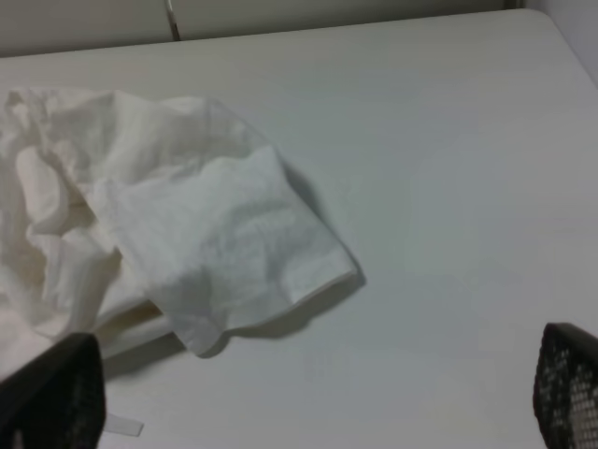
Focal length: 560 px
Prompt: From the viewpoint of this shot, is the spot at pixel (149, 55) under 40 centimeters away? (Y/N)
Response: N

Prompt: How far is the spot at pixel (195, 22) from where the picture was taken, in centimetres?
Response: About 64.7 centimeters.

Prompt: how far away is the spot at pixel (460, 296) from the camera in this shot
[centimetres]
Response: The depth is 39.6 centimeters.

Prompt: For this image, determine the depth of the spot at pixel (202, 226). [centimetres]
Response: I'd say 38.7 centimeters.

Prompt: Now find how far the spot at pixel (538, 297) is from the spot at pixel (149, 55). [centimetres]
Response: I get 47.6 centimeters.

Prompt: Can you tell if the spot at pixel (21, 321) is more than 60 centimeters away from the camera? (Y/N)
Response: N

